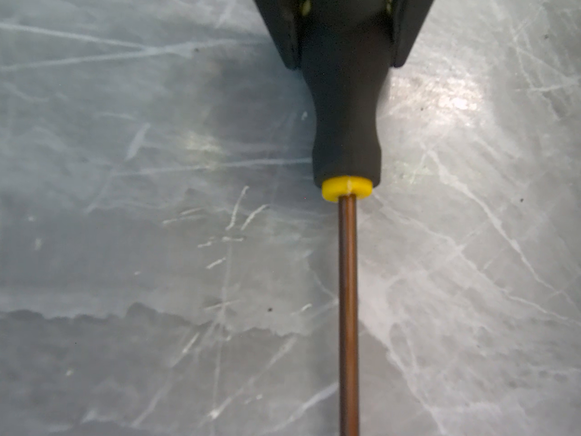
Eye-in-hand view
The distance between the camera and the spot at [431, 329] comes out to 3.2 inches.
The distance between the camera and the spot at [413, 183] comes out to 3.6 inches.
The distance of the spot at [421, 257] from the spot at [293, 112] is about 2.3 inches.
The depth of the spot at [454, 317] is 3.3 inches.
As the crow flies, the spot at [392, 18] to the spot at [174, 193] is 2.9 inches.
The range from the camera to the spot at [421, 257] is 3.4 inches.
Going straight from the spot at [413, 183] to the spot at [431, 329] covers 1.6 inches.
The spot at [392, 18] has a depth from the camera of 2.9 inches.
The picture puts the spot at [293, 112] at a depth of 3.8 inches.
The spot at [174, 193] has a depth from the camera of 3.7 inches.
